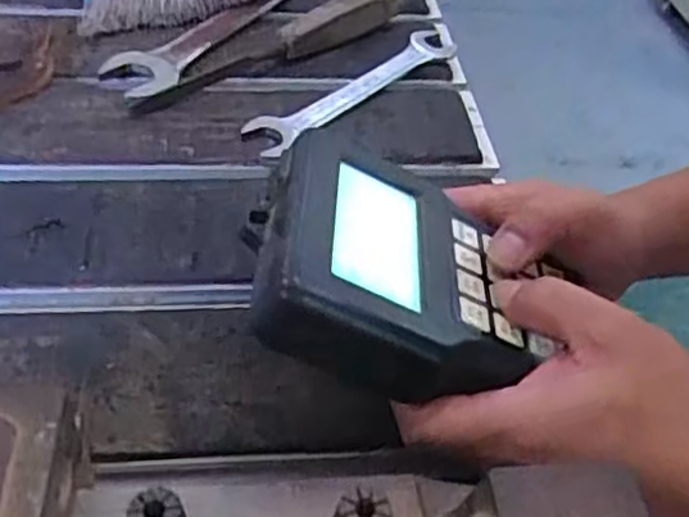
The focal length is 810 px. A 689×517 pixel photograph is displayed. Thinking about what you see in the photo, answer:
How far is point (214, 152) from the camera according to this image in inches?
19.35

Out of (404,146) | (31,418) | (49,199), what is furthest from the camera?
(404,146)

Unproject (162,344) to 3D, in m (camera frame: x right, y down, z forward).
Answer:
(-0.085, 0.040, 0.381)

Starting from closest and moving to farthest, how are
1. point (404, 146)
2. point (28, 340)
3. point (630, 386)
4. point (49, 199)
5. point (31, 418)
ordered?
point (31, 418)
point (630, 386)
point (28, 340)
point (49, 199)
point (404, 146)

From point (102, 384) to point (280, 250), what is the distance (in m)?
0.126

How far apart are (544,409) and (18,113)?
1.238ft

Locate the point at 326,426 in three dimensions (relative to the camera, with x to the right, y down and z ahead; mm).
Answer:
(-8, 72, 355)

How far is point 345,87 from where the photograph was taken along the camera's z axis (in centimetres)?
53.9

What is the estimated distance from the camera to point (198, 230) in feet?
1.428

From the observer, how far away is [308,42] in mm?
568

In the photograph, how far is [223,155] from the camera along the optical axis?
19.29 inches

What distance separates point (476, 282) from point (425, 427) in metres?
0.062

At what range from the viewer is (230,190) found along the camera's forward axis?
0.462 meters

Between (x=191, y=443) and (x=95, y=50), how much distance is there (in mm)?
328

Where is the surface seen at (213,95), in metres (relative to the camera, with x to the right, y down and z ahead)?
(-0.087, -0.108, 0.530)

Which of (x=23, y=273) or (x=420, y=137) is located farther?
(x=420, y=137)

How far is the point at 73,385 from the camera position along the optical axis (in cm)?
36.2

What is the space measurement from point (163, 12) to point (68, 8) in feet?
0.279

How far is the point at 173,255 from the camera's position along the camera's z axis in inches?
16.54

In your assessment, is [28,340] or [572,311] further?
[28,340]

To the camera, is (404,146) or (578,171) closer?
(404,146)

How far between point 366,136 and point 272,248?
0.742ft

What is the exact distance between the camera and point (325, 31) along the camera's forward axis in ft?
1.883
